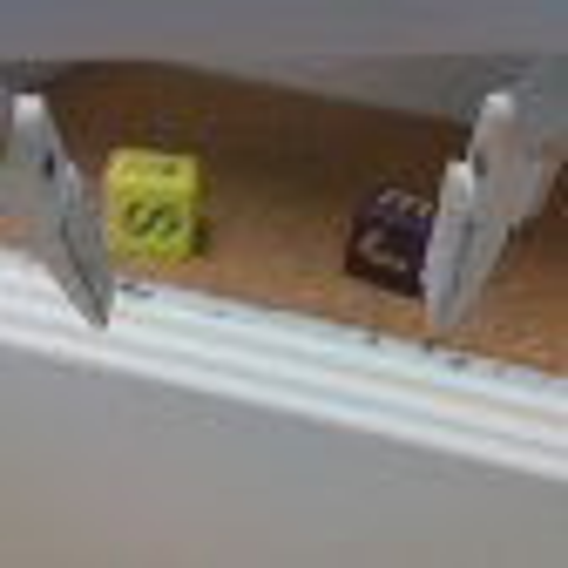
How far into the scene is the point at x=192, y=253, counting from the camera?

Around 0.340 m

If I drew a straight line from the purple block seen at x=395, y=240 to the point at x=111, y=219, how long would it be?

Around 0.133 m

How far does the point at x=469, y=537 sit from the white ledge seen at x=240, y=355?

Around 0.112 m

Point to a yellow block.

x=152, y=199

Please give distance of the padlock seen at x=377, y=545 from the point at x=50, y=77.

Not in this picture

